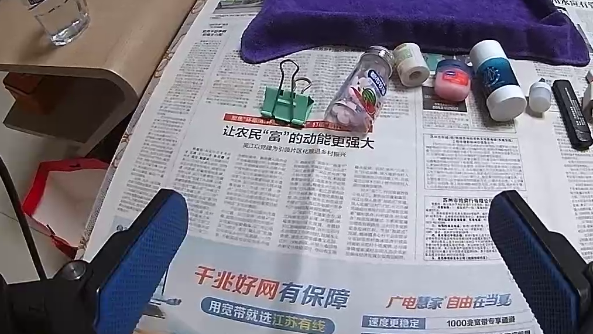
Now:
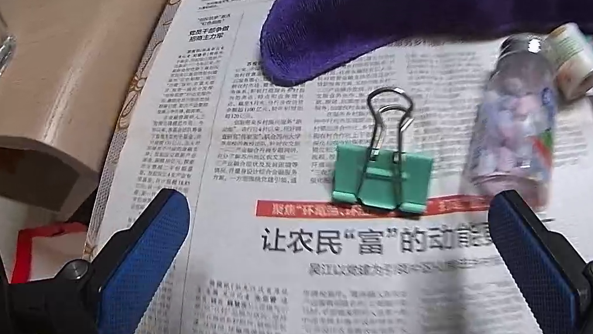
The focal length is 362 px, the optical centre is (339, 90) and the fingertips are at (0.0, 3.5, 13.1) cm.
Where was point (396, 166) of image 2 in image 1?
[291, 99]
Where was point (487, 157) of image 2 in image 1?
[337, 103]
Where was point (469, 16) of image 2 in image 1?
[352, 36]
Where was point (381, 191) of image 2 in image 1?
[284, 111]
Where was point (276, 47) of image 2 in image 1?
[249, 43]
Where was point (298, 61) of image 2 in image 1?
[260, 52]
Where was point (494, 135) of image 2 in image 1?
[345, 94]
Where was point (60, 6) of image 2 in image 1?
[118, 0]
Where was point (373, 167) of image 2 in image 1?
[281, 99]
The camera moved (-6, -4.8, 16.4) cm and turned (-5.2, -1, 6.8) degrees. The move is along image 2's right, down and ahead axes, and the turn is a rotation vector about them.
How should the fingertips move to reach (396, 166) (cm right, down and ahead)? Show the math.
In image 1: (291, 99)
Lens distortion: small
Corrected for the turn = (291, 99) rotated by (5.2, 1, -6.8) degrees = (297, 71)
Parallax in x = 297 - 396 = -99 px
Pixels from centre = 297 - 339 = -42 px
Depth = (focal length * move right - pixels from centre * move ahead) / parallax = (362 * (-6) - (-42) * 16.4) / (-99) = (-2172 - (-688.8)) / (-99) = -1483.2 / (-99) = 15.0 cm
Right of the camera = (x - centre x) * depth / focal length = (396 - 339) * 15.0 / 362 = 2.4 cm
Down from the camera = (y - centre y) * depth / focal length = (166 - 90) * 15.0 / 362 = 3.1 cm
Offset = (right, down, depth) - fingertips = (2.4, 3.1, 15.0) - (0.0, 3.5, 13.1) = (2.4, -0.4, 1.9) cm
Between the fingers? no
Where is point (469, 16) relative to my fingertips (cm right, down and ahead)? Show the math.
In image 1: (352, 36)
Lens distortion: small
Corrected for the turn = (352, 36) rotated by (5.2, 1, -6.8) degrees = (350, 0)
Parallax in x = 350 - 469 = -119 px
Pixels from centre = 350 - 339 = 11 px
Depth = (focal length * move right - pixels from centre * move ahead) / parallax = (362 * (-6) - 11 * 16.4) / (-119) = (-2172 - 180.4) / (-119) = -2352.4 / (-119) = 19.8 cm
Right of the camera ~ 7.5 cm
Down from the camera ~ -4.3 cm
Offset = (right, down, depth) - fingertips = (7.5, -4.3, 19.8) - (0.0, 3.5, 13.1) = (7.5, -7.8, 6.7) cm
Between the fingers? no
